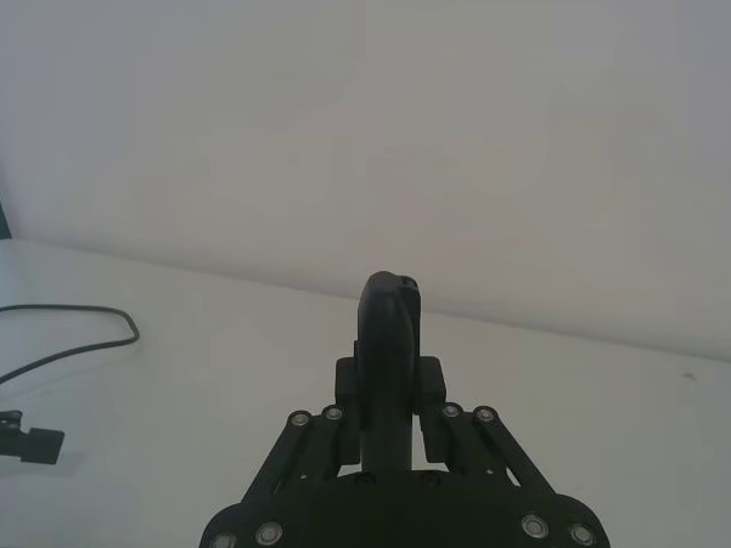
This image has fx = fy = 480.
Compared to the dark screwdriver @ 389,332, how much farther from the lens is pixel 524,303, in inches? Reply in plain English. 14.8 in, approximately.
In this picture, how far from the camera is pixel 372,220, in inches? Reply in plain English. Somewhere near 21.3 in.
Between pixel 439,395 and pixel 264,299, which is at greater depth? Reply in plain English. Pixel 264,299 is deeper.
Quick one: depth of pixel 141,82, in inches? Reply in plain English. Somewhere near 21.7 in.
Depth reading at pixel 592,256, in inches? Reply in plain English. Estimated at 19.1 in.
